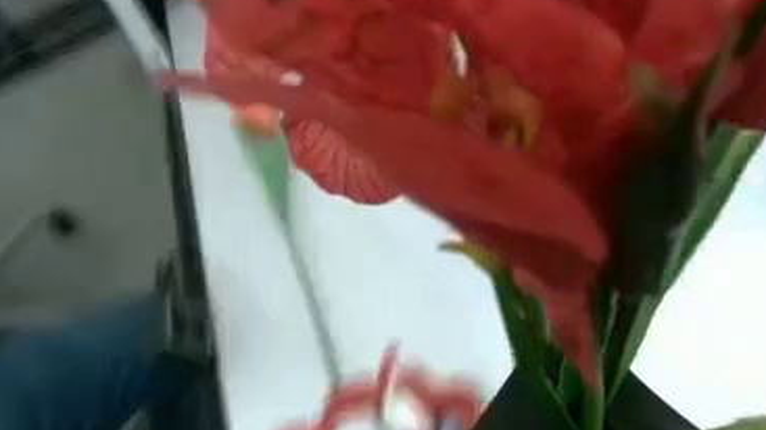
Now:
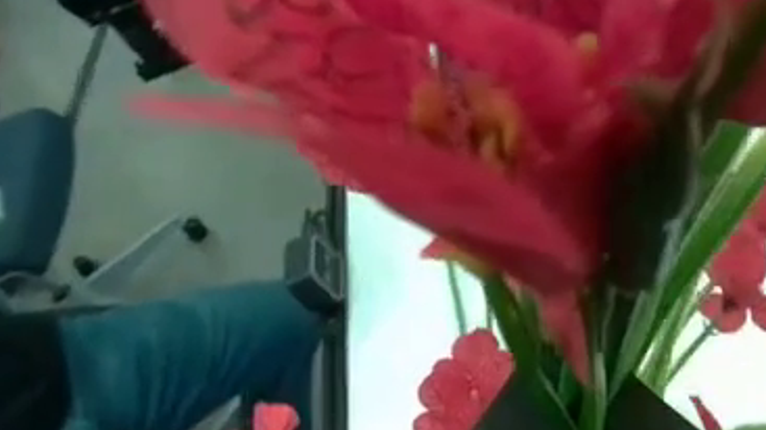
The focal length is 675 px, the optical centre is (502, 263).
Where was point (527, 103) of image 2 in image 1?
moved
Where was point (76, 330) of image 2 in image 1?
out of view
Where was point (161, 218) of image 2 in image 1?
[23, 213]
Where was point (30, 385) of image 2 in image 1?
out of view
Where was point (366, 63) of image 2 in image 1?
moved
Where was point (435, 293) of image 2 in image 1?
[304, 335]
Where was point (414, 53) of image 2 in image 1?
moved
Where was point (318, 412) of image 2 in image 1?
out of view
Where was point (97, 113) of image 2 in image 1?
out of view
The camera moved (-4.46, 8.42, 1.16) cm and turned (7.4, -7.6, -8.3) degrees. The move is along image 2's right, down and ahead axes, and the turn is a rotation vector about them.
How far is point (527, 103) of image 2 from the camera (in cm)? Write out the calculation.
Same point in image 1: it moved, so can't triangulate
Depth by eye ≈ 7.3 cm
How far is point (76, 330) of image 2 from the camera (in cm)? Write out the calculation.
Same point in image 1: out of view, so can't triangulate
Depth by eye ≈ 91.1 cm
